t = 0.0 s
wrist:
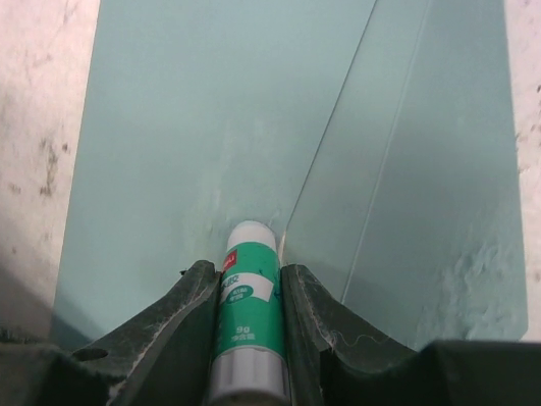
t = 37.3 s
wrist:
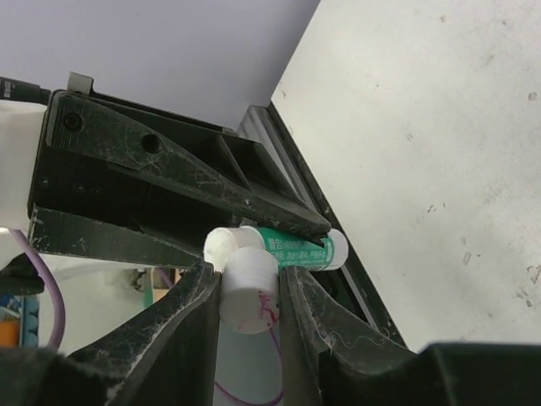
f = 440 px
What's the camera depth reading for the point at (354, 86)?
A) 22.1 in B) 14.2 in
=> A
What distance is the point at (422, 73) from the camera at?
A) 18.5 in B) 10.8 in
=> A
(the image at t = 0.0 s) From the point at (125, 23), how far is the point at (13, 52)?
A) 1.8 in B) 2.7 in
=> A
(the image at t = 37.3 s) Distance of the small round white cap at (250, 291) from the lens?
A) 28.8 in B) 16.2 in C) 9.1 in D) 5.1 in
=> D
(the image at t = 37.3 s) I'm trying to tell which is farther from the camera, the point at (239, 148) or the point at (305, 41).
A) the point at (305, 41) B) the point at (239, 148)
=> A
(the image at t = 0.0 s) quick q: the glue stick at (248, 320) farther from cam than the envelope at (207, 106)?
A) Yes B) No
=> B
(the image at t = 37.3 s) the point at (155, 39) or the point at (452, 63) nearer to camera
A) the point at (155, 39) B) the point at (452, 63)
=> B
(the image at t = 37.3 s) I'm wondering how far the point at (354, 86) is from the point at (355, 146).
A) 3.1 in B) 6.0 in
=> A
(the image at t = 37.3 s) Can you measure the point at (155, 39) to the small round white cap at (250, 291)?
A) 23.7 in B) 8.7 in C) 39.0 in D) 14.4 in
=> A
